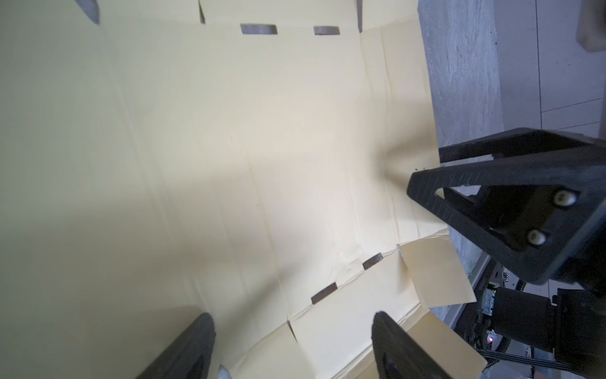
[INFO] range to the paper box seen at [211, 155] from gripper tips: 8 centimeters
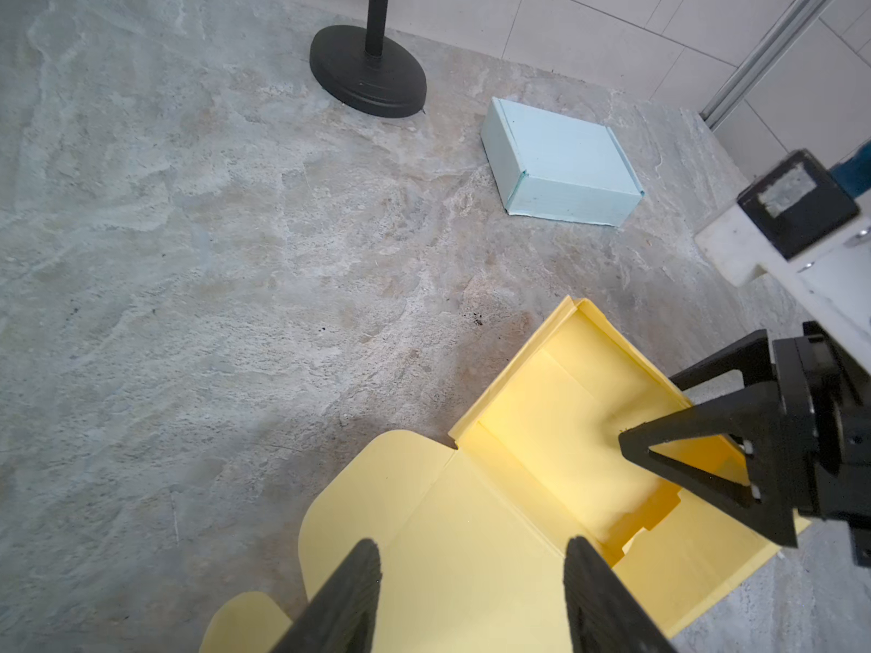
[INFO] range to the light blue box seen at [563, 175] from gripper tips: 34 centimeters
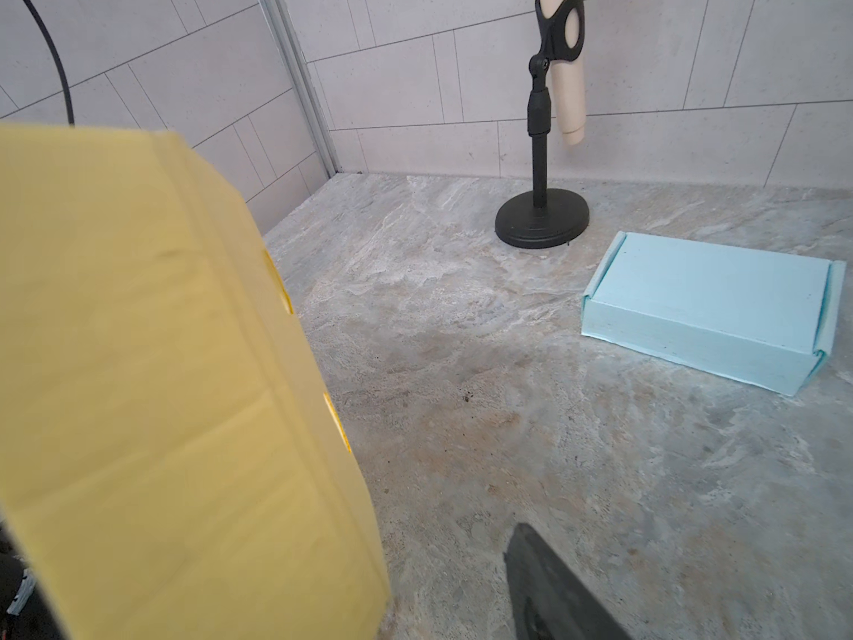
[INFO] range to the light blue box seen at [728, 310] from gripper tips: 35 centimeters
